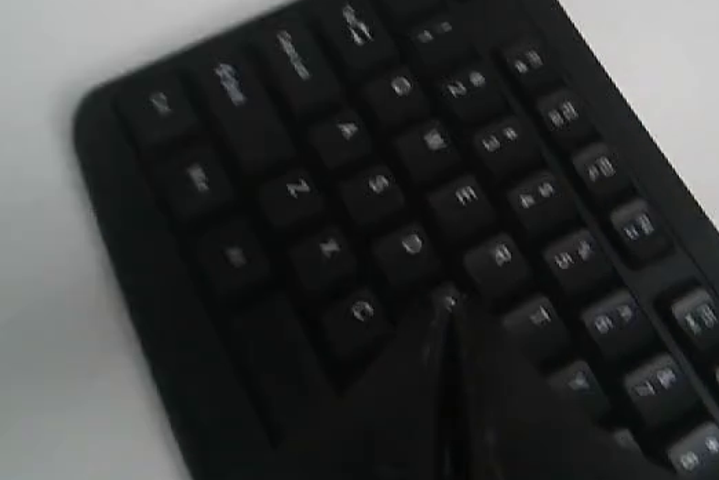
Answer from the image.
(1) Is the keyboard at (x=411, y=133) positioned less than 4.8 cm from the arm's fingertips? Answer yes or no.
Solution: no
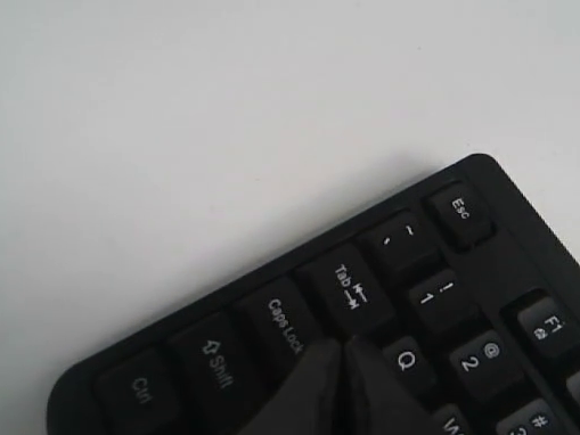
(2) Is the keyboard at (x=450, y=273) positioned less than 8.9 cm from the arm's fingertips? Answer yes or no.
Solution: yes
